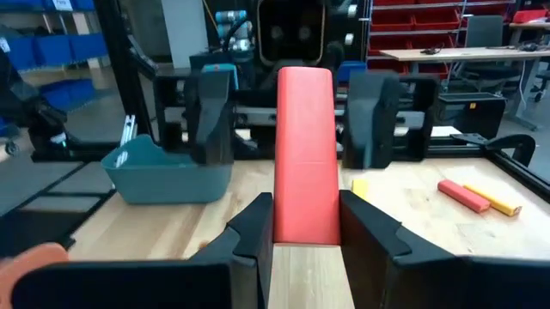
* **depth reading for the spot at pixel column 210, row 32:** 417.1 centimeters.
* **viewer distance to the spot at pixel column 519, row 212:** 41.0 centimeters.
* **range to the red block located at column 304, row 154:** 10.8 centimeters.
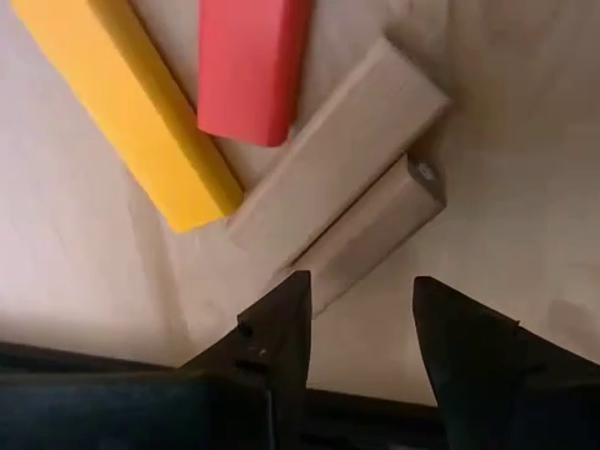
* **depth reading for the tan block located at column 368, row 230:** 11.9 centimeters.
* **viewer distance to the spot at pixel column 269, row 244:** 13.4 centimeters.
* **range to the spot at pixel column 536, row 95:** 10.1 centimeters.
